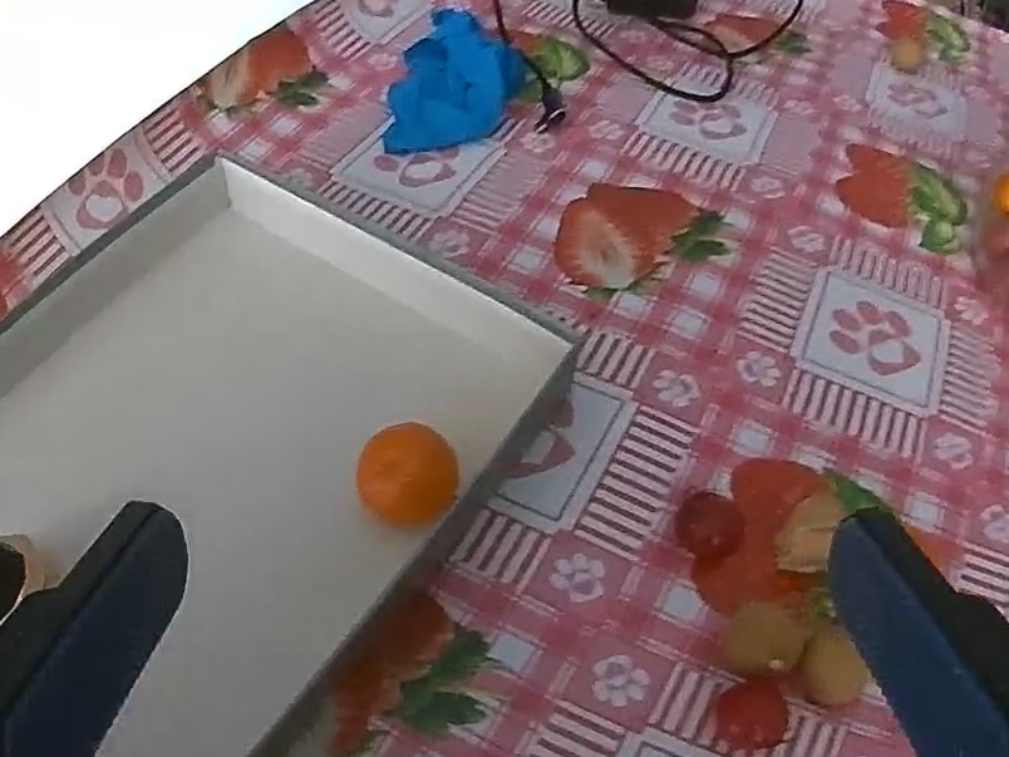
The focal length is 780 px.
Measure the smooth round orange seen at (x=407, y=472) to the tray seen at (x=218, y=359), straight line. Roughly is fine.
12 centimeters

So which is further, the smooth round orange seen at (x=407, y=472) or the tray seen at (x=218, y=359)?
the tray

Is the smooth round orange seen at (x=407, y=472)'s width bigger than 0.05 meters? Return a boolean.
false

